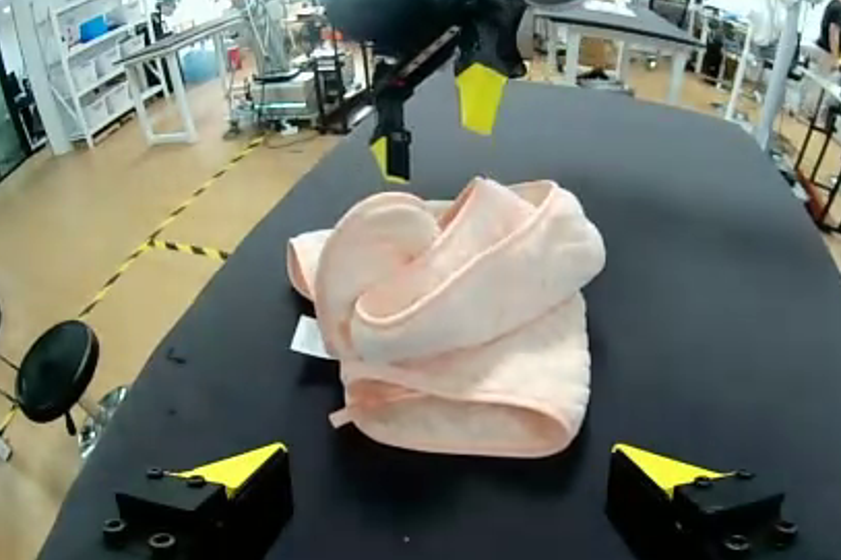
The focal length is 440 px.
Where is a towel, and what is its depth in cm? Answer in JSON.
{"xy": [451, 306], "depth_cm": 23.9}
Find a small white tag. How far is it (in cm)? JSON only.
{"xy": [308, 341], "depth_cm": 31.2}
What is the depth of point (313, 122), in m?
2.404
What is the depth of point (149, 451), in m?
0.251
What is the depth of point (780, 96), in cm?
168.1
